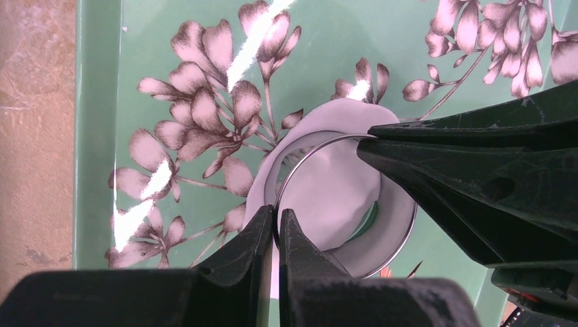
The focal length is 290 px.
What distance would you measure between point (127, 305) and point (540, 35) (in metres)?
0.29

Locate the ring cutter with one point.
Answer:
[397,231]

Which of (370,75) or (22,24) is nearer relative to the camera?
(22,24)

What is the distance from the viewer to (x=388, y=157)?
135mm

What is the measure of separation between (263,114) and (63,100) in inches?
3.62

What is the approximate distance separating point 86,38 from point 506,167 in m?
0.17

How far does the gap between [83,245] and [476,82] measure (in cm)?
25.9

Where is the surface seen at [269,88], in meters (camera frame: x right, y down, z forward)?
(-0.013, -0.041, 0.156)

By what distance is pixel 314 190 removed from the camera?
171 millimetres

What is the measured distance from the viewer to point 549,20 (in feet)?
0.69

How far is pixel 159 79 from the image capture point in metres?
0.14

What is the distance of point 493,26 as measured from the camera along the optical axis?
194 millimetres

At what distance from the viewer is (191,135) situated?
0.15 meters

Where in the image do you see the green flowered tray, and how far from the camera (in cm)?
(95, 136), 13.6 cm

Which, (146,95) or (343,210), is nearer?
(146,95)

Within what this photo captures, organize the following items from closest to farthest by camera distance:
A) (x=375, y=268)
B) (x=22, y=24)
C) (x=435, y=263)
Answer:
(x=22, y=24) < (x=375, y=268) < (x=435, y=263)

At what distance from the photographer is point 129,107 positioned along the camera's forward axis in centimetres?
13.8

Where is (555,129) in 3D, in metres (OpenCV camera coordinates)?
(0.075, -0.011, 0.083)

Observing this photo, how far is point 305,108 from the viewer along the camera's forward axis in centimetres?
16.5
